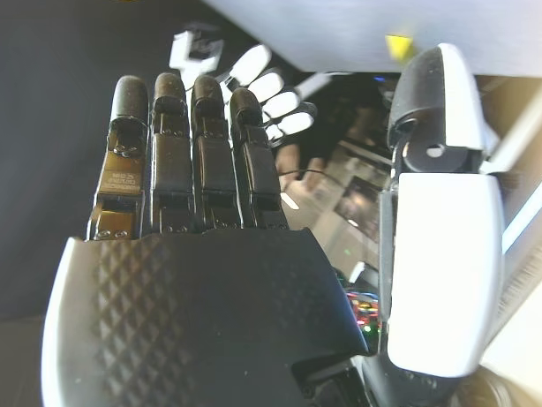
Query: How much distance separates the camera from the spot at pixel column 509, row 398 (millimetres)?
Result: 339 millimetres or so.
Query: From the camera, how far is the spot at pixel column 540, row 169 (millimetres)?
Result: That's 421 millimetres.
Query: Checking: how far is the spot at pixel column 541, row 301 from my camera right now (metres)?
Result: It's about 0.360 metres away.
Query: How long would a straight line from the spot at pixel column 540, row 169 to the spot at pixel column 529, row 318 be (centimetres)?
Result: 23.2 centimetres
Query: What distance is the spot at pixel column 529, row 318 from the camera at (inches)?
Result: Maybe 14.3 inches.
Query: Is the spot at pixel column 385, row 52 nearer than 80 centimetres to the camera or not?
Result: Yes.
